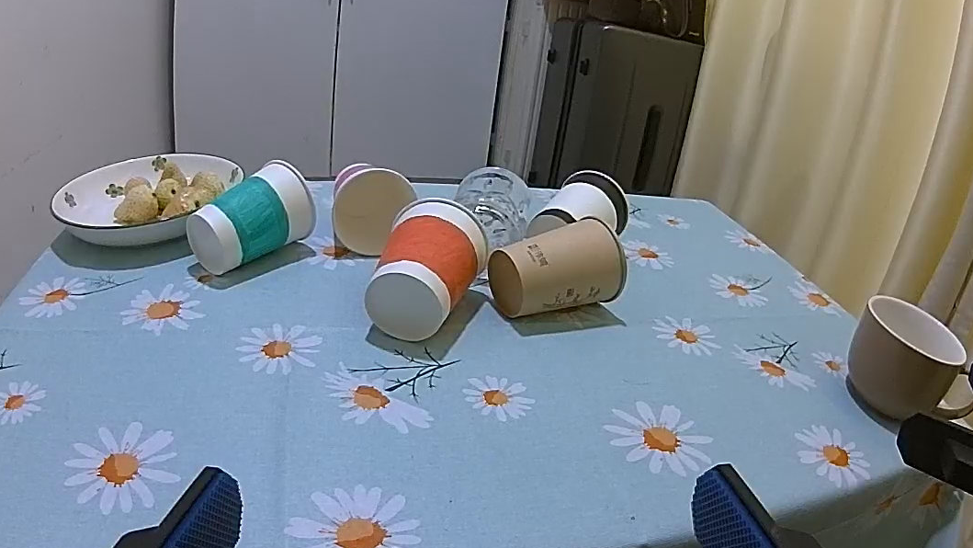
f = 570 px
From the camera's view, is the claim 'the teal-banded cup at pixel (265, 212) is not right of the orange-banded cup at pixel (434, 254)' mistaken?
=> no
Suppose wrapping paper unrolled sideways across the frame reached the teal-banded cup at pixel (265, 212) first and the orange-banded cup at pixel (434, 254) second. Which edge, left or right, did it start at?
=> left
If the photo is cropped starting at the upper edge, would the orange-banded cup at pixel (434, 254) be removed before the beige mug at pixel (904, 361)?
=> yes
